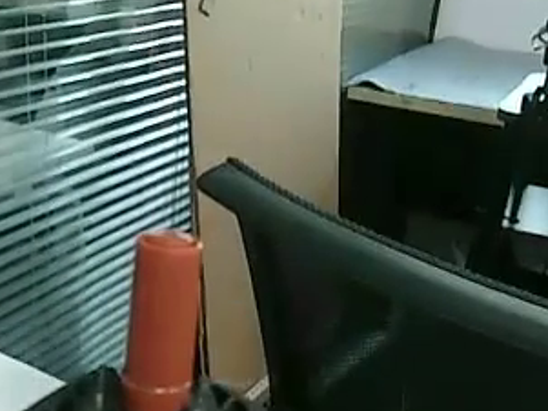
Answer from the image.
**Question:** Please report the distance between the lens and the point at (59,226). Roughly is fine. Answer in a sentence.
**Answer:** The camera's distance to the point at (59,226) comes out to 40 inches.

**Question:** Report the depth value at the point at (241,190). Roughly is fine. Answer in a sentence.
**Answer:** From where the picture was taken, the point at (241,190) is about 21 inches away.

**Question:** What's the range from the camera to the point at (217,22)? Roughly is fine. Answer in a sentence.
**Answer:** Measured from the camera, the point at (217,22) is 43 inches away.

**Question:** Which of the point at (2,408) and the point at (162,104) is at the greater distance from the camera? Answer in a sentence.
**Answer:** Ranking the point at (2,408) and the point at (162,104) by depth, the farther comes out as the point at (162,104).

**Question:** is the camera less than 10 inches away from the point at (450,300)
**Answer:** No

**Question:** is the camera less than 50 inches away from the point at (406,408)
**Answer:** Yes

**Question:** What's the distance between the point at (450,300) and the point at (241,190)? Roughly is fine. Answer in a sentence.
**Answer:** The distance of the point at (450,300) from the point at (241,190) is about 6 inches.

